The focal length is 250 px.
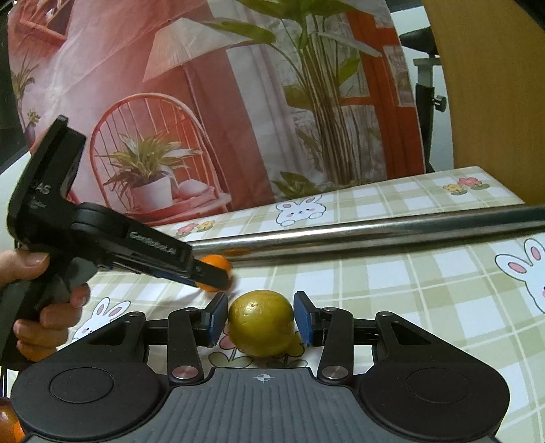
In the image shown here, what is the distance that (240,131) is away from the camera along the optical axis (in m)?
0.542

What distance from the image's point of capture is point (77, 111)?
538mm

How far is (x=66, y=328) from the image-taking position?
0.455 ft

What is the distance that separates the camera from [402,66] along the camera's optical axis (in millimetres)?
391

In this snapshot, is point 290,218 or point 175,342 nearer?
point 175,342

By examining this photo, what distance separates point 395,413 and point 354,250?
0.205 meters

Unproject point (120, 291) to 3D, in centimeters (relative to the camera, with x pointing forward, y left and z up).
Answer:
(30.5, 19.3, -7.3)

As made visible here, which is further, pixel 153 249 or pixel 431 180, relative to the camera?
pixel 431 180

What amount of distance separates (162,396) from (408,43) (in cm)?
88.2

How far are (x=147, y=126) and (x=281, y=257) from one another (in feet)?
1.718

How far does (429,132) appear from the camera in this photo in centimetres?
63.5

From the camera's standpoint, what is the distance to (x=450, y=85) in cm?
27.5

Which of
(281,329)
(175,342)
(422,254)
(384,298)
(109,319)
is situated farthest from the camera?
(109,319)

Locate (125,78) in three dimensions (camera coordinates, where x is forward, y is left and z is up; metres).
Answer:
(0.486, 0.348, 0.407)

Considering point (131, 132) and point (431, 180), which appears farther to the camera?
point (131, 132)

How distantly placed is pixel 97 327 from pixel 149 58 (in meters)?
0.585

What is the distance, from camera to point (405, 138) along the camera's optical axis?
471mm

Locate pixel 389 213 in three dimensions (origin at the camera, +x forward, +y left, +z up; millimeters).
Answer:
(271, -149, 29)

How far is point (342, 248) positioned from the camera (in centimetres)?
22.8

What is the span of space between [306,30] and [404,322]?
1.834 feet

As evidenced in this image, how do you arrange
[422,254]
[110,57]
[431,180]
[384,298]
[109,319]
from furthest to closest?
[110,57] → [431,180] → [109,319] → [422,254] → [384,298]

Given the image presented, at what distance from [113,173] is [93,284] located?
16.54 inches

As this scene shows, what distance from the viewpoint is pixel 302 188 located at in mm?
590
